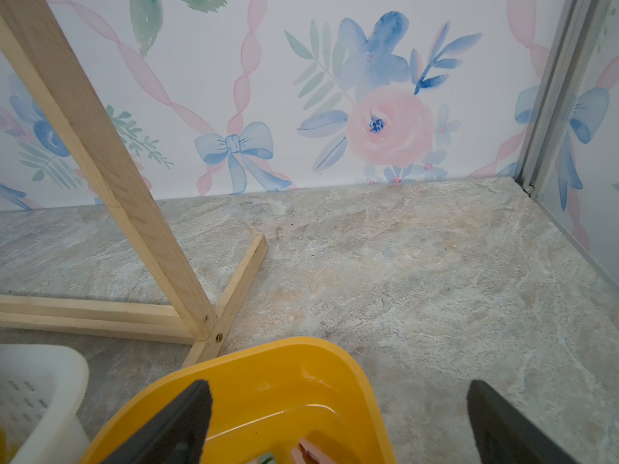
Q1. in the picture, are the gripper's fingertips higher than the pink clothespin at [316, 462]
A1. Yes.

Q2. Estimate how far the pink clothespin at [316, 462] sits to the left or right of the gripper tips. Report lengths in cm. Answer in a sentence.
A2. Measured left/right from the fingertips, the pink clothespin at [316, 462] sits 1.8 centimeters to the left.

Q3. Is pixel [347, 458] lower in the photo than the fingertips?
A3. Yes.

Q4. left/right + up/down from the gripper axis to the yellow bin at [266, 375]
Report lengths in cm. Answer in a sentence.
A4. Aligning the claw with the yellow bin at [266, 375] in the gripper's own frame takes 5.6 centimeters to the left and 7.8 centimeters down.

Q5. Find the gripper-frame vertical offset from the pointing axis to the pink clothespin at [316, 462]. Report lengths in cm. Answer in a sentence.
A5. The gripper's vertical error to the pink clothespin at [316, 462], expressed in its own frame, is 11.2 centimeters down.

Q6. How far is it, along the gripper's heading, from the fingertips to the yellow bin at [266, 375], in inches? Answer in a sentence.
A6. The approach-axis offset between the TCP and the yellow bin at [266, 375] is 2.7 inches.

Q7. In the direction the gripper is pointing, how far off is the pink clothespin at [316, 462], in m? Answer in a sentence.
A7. Along the gripper's pointing direction, the pink clothespin at [316, 462] lies ahead of the fingertips by 0.035 meters.

